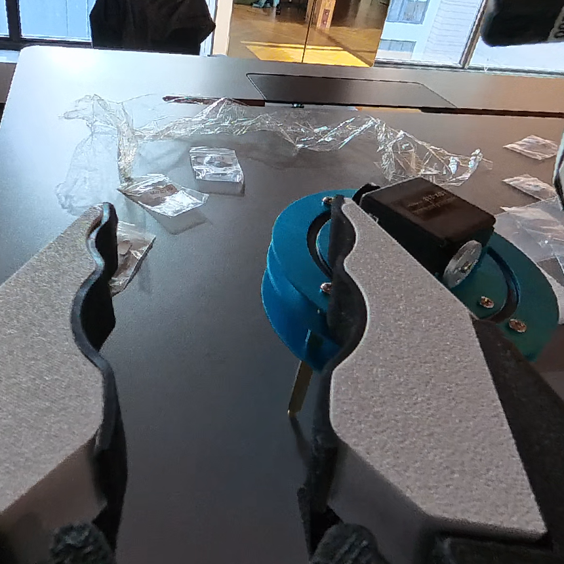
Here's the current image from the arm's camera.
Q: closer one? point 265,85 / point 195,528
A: Point 195,528.
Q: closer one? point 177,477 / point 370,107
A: Point 177,477.
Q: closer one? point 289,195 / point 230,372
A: Point 230,372.
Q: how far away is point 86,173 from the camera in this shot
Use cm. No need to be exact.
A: 39 cm.
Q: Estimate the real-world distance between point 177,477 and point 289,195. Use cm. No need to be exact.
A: 26 cm.
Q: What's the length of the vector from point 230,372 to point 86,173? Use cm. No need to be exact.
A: 22 cm.
